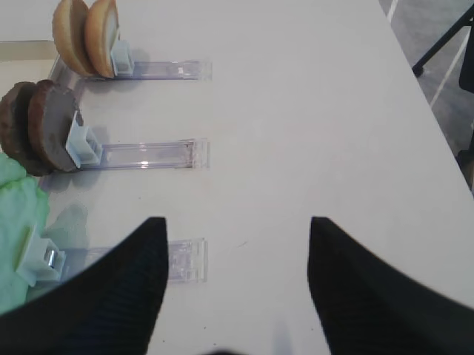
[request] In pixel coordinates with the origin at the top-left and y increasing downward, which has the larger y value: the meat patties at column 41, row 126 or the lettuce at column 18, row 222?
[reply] the lettuce
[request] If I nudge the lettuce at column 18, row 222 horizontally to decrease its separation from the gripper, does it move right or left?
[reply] right
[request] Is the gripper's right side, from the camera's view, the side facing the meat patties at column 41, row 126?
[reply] no
